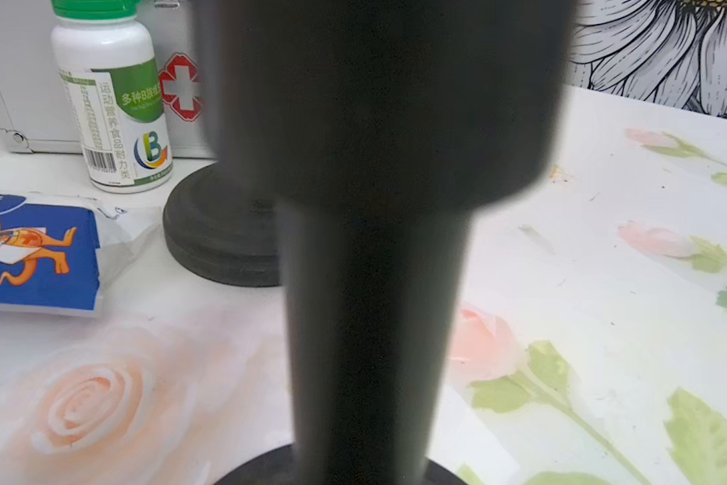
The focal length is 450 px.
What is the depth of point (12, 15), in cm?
27.3
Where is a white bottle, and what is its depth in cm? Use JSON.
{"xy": [103, 51], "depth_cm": 24.1}
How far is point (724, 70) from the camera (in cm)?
51.6
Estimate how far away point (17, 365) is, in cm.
17.9
